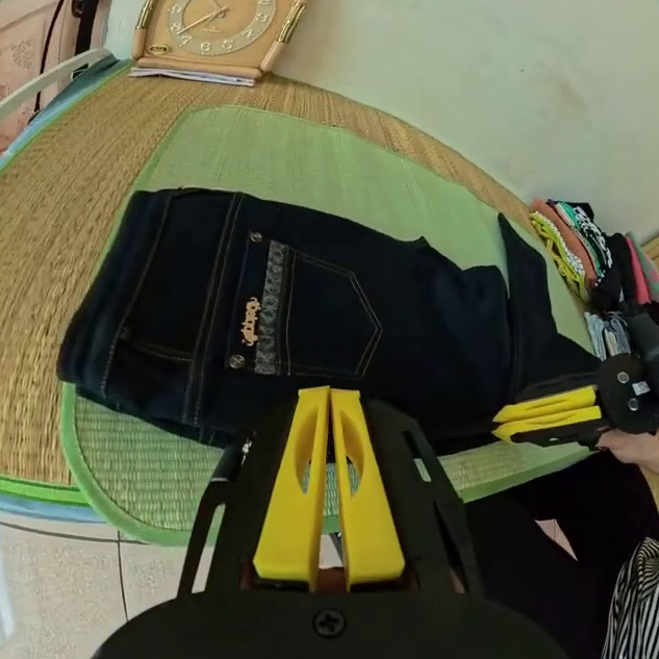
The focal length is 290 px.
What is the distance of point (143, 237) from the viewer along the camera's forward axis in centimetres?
27.9

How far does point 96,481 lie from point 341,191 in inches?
24.07

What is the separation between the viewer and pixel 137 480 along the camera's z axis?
20.0 centimetres

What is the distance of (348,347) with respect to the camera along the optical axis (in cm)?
34.5

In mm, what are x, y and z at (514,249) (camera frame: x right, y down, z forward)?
(554, -272, 792)

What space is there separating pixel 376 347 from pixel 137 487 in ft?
1.00

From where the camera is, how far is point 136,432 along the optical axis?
0.22 m

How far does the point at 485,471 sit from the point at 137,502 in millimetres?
445

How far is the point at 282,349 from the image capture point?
0.30m

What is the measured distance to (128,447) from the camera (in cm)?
21.2

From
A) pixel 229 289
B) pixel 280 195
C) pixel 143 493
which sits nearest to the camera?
pixel 143 493

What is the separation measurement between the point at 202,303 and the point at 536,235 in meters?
1.43

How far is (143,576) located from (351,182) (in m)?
1.11

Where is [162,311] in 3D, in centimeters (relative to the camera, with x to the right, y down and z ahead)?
(-15.5, -2.3, 25.4)

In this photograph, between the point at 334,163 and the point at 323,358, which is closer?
the point at 323,358

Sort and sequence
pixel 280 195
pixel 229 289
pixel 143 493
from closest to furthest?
pixel 143 493 < pixel 229 289 < pixel 280 195

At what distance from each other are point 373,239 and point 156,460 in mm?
417

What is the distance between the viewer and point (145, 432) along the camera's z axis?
0.22 metres

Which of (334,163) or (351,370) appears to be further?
(334,163)

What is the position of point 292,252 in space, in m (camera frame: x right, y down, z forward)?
(-0.046, -0.097, 0.365)

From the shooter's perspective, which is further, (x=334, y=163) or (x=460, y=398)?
(x=334, y=163)

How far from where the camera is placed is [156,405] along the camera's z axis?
211 mm

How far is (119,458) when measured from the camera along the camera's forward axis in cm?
20.3
